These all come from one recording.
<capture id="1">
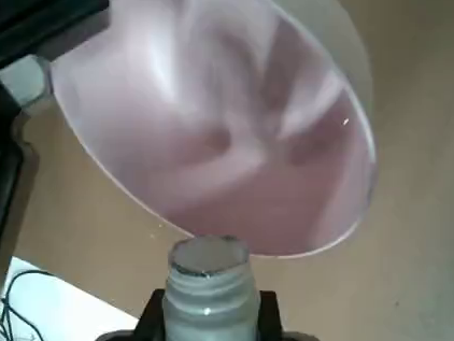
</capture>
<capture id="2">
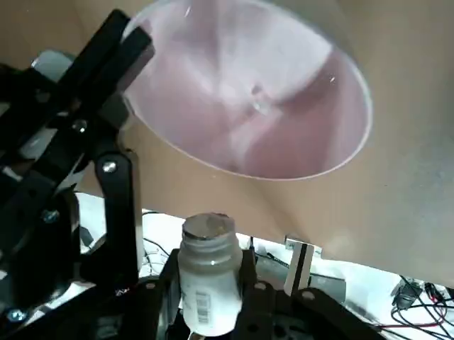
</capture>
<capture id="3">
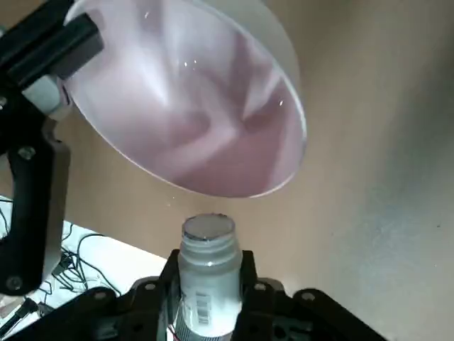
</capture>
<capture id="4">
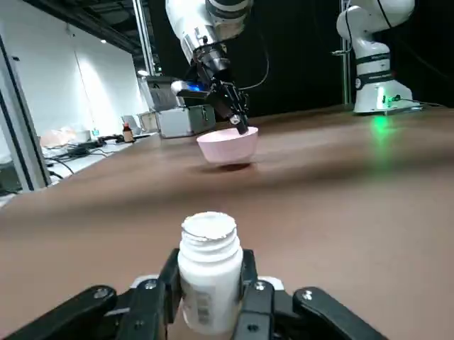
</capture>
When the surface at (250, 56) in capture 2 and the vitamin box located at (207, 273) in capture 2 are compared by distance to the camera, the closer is the vitamin box located at (207, 273) in capture 2.
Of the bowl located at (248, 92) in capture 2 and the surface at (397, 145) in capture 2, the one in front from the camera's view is the bowl located at (248, 92) in capture 2.
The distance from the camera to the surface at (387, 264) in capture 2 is 54.3 cm.
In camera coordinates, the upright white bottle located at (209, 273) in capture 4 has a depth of 12.7 cm.
